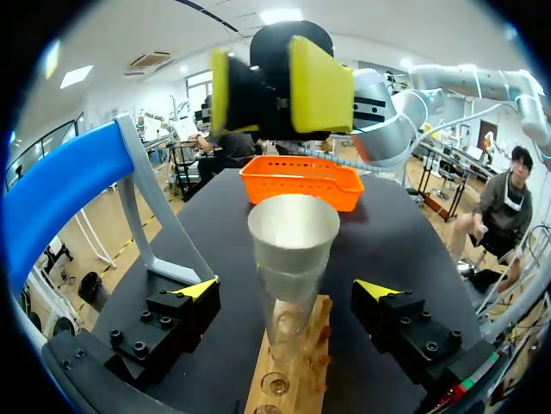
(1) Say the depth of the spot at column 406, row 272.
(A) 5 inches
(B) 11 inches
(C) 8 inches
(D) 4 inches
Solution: B
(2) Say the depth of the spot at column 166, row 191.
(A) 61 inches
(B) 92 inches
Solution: B
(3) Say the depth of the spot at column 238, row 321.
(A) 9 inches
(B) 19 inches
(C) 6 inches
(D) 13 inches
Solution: A
